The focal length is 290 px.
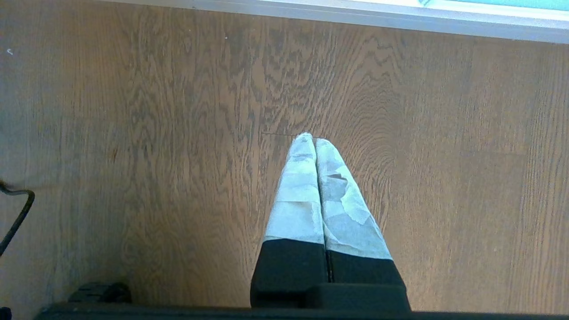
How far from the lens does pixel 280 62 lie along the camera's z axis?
1.835 feet

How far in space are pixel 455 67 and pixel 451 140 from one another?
0.480ft

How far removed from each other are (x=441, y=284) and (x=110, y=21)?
86.7 cm

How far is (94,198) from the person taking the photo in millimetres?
576

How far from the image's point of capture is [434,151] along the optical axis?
58.5 centimetres

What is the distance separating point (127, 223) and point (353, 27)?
0.601 metres

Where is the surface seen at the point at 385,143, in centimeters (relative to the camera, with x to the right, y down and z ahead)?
(20.1, -3.7, 58.0)

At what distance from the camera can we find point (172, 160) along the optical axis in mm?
573

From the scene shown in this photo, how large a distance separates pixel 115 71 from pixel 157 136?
15.0cm

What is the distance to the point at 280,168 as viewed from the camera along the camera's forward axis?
1.840ft

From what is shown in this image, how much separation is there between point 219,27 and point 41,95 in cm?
37.8

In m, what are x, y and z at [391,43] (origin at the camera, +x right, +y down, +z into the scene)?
(0.207, -0.234, 0.559)

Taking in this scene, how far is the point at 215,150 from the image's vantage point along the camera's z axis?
573 mm

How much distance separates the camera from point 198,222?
585 millimetres

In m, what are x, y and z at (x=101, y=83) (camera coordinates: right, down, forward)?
(-0.365, -0.155, 0.557)

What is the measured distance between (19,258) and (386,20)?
0.880 m

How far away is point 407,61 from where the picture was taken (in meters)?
0.563

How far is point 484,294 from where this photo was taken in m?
0.616
